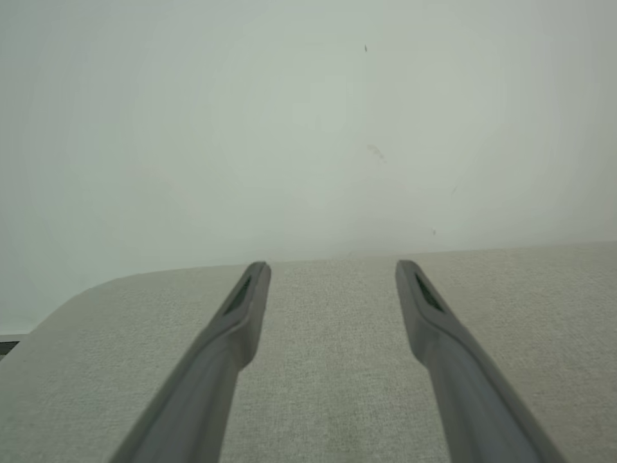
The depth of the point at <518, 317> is 253mm.
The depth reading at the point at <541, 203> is 615mm.
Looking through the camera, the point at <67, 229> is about 613mm away.
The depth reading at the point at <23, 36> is 472mm.
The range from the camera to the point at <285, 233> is 630mm.
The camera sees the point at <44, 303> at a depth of 688mm.
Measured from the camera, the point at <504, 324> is 247mm away.
